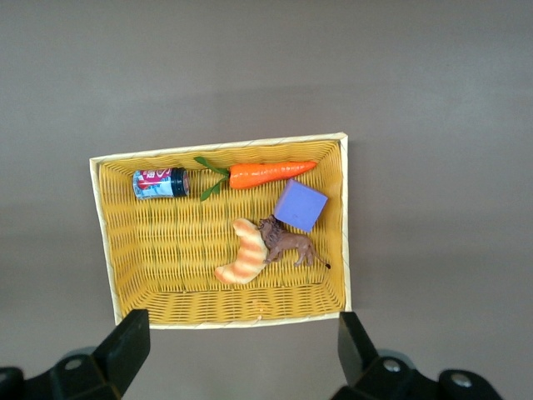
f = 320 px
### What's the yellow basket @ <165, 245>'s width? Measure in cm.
38.0 cm

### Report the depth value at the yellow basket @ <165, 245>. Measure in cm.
56.7 cm

